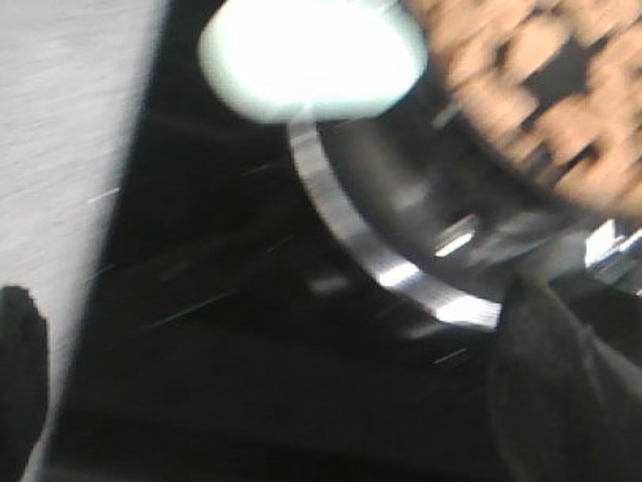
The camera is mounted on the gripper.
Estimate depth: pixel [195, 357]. Approx. 10.5 in
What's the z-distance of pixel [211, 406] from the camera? Approx. 10.3 in
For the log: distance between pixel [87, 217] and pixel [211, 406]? Approx. 3.1 in
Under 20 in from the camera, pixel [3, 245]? Yep
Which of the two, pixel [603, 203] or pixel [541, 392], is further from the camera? Pixel [603, 203]
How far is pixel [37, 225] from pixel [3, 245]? Approx. 0.5 in
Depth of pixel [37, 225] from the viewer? Approx. 10.5 in
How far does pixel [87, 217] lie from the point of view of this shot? Approx. 10.7 in
